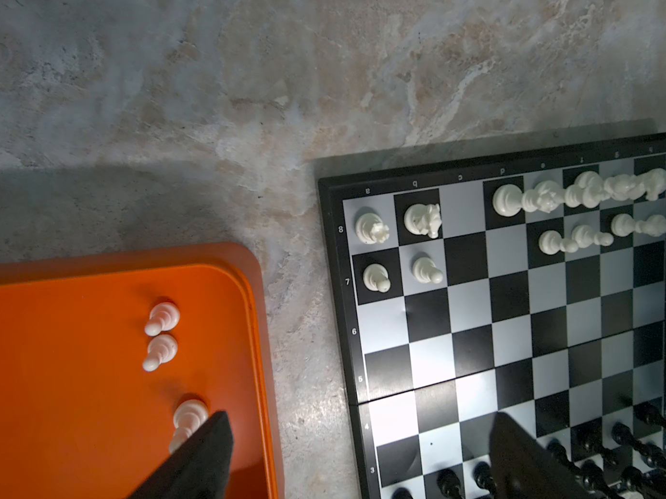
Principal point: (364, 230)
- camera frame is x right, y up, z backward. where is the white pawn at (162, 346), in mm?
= (-117, -58, -193)
